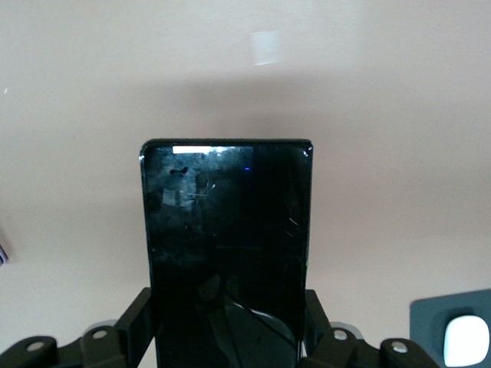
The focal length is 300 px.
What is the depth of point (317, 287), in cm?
43.3
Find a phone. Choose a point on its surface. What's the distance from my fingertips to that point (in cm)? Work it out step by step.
Where the fingertips would meet: at (229, 299), depth ≈ 16.4 cm
Phone: at (227, 201), depth ≈ 12.0 cm
Forward = object depth - fingertip depth = 12.0 - 16.4 = -4.4 cm
Right of the fingertips ≈ 0.2 cm
Down from the fingertips ≈ -5.7 cm
Total distance = √(forward² + right² + down²) = √((-4.4)² + 0.2² + (-5.7)²) = 7.2 cm
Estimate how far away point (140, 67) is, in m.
0.307
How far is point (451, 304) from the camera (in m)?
0.444
